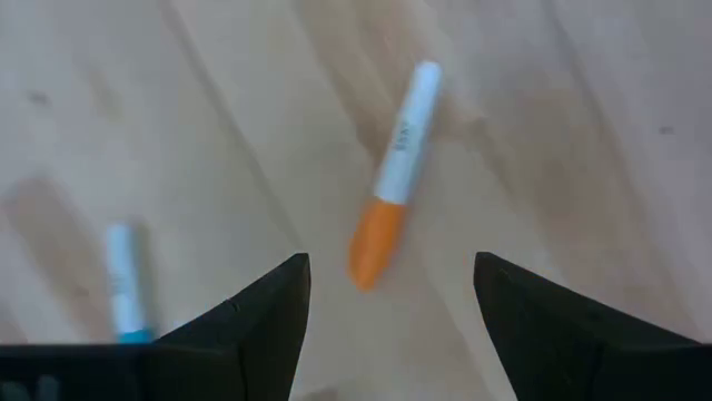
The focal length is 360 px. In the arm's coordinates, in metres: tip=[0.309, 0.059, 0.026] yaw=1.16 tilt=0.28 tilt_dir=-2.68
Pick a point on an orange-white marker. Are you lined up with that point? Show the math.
Orange-white marker: pixel (374, 243)
Going straight down, the gripper lands at: (402, 234)
Offset right in the image: about -0.011 m
Offset up in the image: about -0.004 m
Image right, in the arm's axes = (cos(yaw), sin(yaw)) = (cos(1.16), sin(1.16)) = (0.399, 0.917)
Image up, in the arm's axes = (-sin(yaw), cos(yaw)) = (-0.917, 0.399)
Move = offset right * image right + offset up * image up = -0.011 * (0.399, 0.917) + (-0.004) * (-0.917, 0.399) = (-0.001, -0.012) m
Target = tip + move = (0.309, 0.059) + (-0.001, -0.012) = (0.308, 0.047) m
Distance to move = sqrt((-0.001)^2 + (-0.012)^2) = 0.012 m
Lined up (within 0.02 m)? 0.012 < 0.02, so yes
